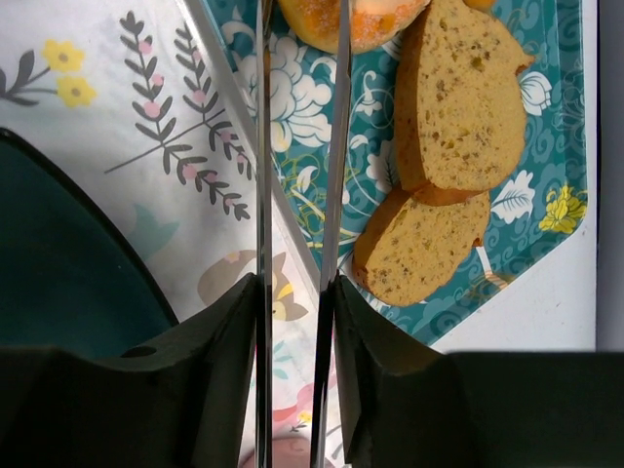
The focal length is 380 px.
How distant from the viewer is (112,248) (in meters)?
0.18

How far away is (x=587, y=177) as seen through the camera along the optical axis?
34.2 cm

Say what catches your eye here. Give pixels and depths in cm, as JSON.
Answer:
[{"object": "bread", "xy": [357, 19], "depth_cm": 18.2}]

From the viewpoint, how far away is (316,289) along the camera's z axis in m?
0.26

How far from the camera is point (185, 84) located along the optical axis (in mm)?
189

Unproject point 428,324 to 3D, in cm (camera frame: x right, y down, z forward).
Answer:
(9.7, 7.0, 31.8)

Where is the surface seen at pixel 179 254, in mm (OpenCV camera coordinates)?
(-73, 8, 211)

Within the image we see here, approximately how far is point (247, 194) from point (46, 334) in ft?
0.39

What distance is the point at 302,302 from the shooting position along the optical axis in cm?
25.7

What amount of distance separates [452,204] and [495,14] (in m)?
0.14

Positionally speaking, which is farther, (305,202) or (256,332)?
(305,202)

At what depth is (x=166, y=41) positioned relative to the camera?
0.18 m

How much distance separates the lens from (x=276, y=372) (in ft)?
0.86

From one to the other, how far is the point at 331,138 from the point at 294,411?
8.23 inches

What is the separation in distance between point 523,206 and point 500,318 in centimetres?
11.4

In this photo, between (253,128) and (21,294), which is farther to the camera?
(253,128)

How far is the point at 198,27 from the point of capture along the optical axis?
184 mm
